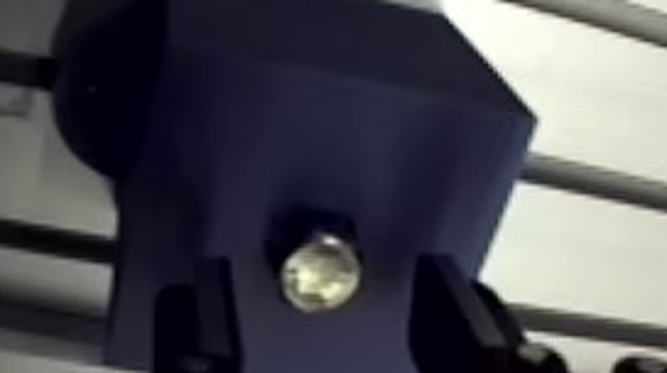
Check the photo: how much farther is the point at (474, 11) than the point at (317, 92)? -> 2.9 inches
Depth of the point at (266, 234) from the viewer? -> 7.2 inches
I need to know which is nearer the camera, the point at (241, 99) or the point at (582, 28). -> the point at (241, 99)
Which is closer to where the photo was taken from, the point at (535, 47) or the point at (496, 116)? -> the point at (496, 116)
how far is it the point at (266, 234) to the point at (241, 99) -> 1.1 inches
